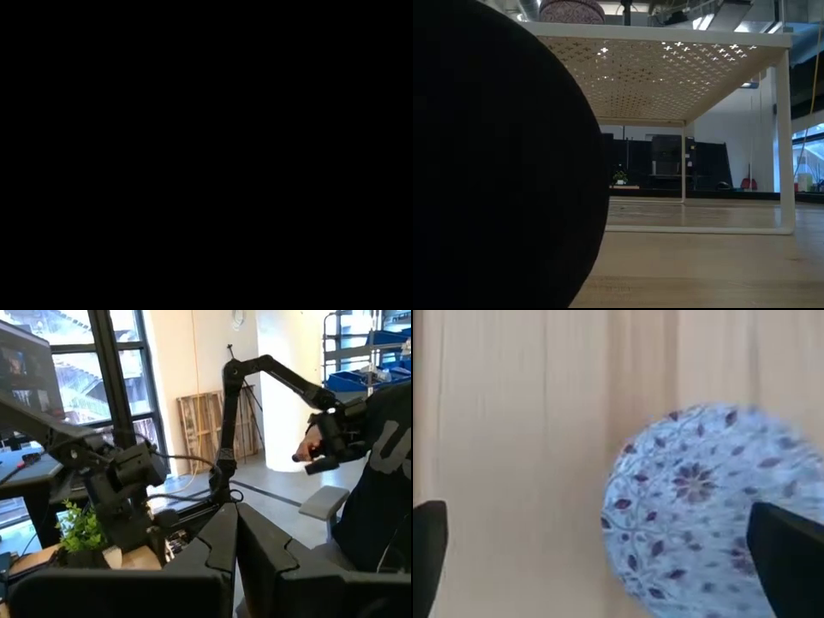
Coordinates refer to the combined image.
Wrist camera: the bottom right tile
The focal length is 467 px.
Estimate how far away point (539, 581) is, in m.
0.16
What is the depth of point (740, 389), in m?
0.16
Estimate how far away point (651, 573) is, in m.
0.12
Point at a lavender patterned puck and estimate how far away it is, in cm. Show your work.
Location: (720, 518)
Endpoints: (652, 614), (770, 416)
Apparent size = √((770 − 652)² + (614 − 416)²) = 230 px
Physical size ≈ 5.9 cm
Distance = focal length × physical size / apparent size = 467 × 5.9 / 230 = 12.0 cm
